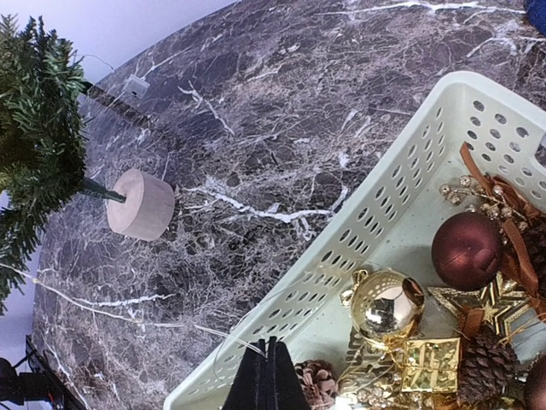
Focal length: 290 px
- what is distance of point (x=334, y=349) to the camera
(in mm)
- The depth is 197 millimeters.
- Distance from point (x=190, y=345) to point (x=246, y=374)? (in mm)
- Around 231 millimeters, point to point.
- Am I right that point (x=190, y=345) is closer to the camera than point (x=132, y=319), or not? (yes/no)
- yes
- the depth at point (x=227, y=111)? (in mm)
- Depth: 332 millimeters.
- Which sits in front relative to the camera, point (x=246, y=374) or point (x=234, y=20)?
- Point (x=246, y=374) is closest.
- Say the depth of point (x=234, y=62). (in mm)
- Depth: 356 millimeters.
